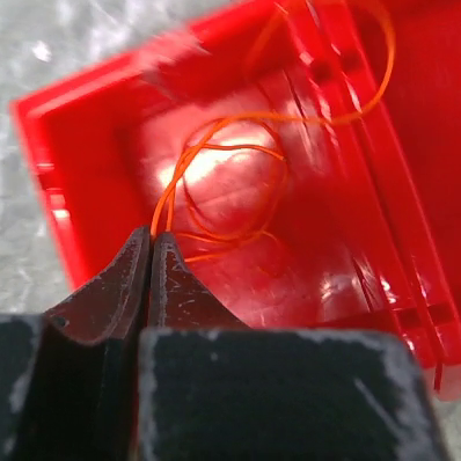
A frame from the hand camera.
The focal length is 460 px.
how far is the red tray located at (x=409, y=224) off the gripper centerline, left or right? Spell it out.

right: eight centimetres

